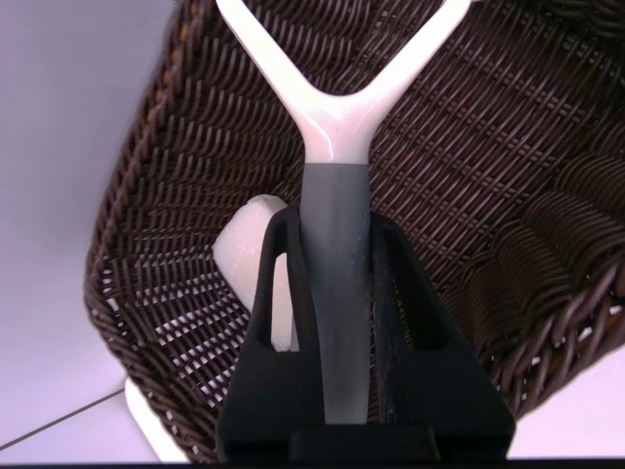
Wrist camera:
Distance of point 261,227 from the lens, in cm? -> 25.2
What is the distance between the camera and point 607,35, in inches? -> 6.9
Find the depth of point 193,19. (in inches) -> 7.0
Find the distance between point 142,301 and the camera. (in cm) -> 26.6
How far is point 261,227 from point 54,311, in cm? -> 15.8
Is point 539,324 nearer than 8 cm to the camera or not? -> No
